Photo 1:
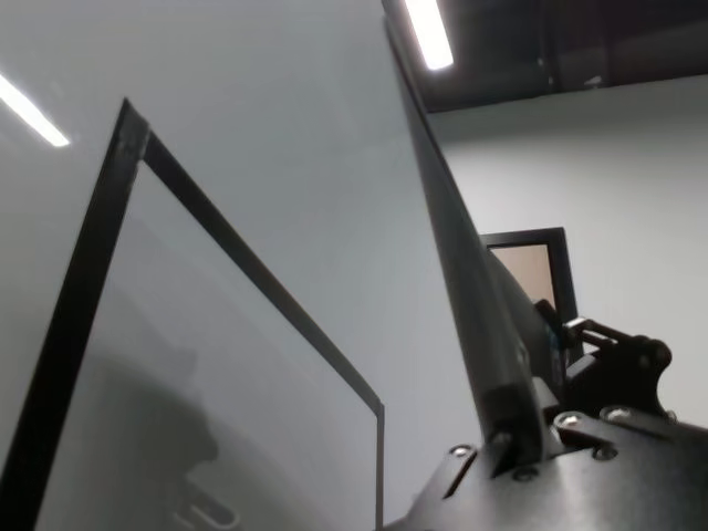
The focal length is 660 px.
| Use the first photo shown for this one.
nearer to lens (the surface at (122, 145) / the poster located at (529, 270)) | the surface at (122, 145) |
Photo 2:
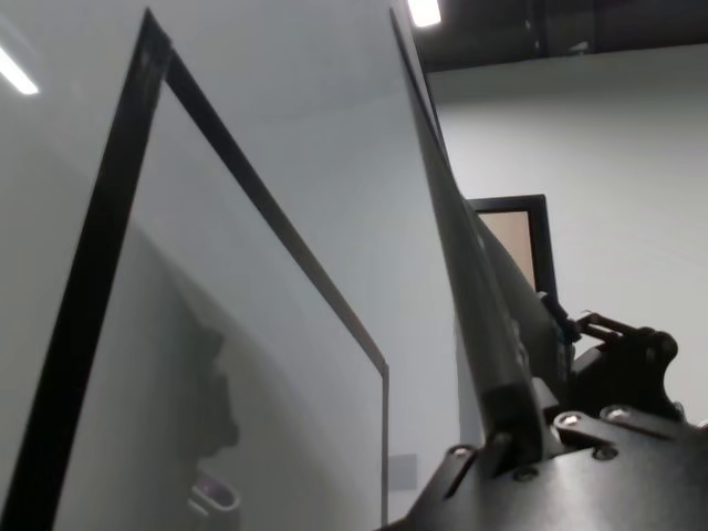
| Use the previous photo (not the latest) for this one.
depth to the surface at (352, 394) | 0.43 meters |
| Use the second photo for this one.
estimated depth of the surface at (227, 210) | 0.25 meters |
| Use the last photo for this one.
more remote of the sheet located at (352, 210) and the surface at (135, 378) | the sheet located at (352, 210) |
